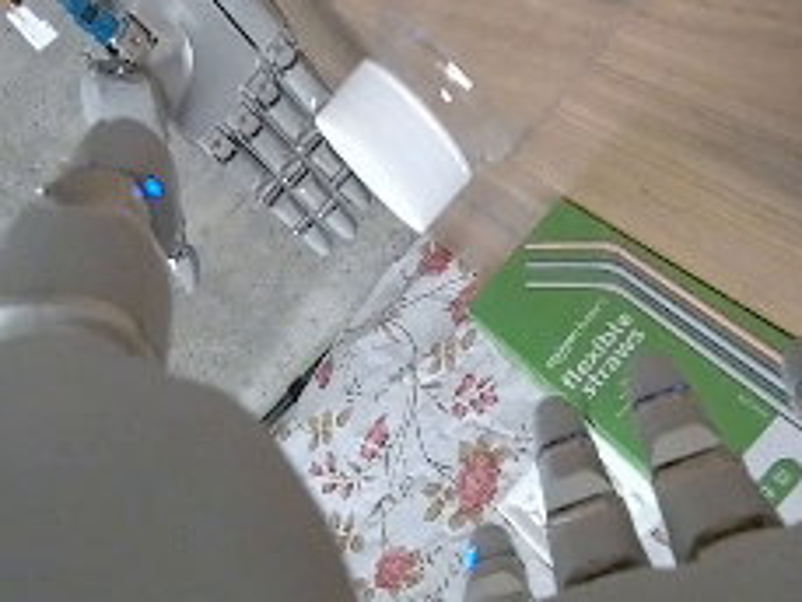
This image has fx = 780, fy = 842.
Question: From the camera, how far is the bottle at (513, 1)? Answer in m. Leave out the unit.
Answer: 0.176

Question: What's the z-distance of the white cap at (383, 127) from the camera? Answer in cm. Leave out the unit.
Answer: 17.9

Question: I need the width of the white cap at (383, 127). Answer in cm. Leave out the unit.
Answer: 2.1

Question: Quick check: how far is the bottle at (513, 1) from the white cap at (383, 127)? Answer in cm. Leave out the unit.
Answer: 3.9

